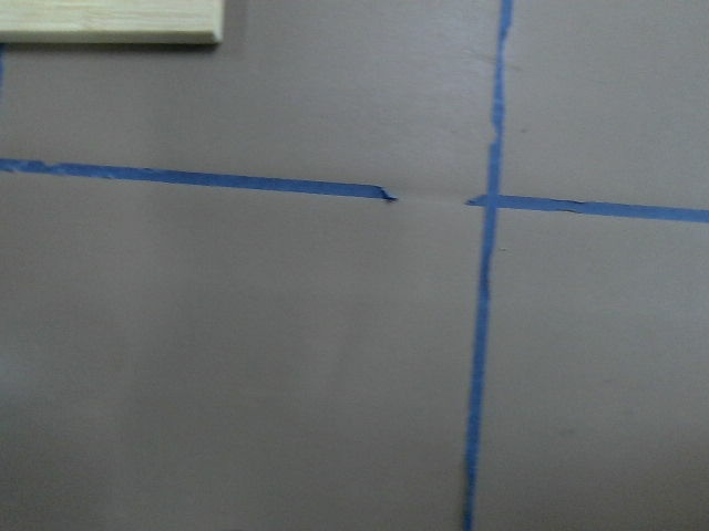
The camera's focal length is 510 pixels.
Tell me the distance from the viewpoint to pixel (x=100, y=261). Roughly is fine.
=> 390 mm.
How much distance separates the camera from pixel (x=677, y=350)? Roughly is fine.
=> 389 mm.
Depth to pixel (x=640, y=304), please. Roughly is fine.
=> 391 mm.
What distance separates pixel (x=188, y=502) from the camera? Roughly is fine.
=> 377 mm.
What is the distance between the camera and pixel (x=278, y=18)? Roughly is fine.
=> 406 mm.
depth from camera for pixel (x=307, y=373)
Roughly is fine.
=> 385 mm.
